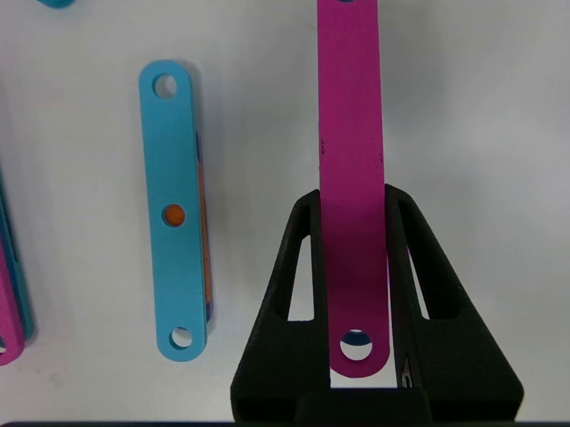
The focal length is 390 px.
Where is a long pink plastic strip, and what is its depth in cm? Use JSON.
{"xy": [351, 168], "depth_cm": 11.7}
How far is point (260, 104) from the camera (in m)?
0.161
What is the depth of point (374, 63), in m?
0.114
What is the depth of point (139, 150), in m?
0.163
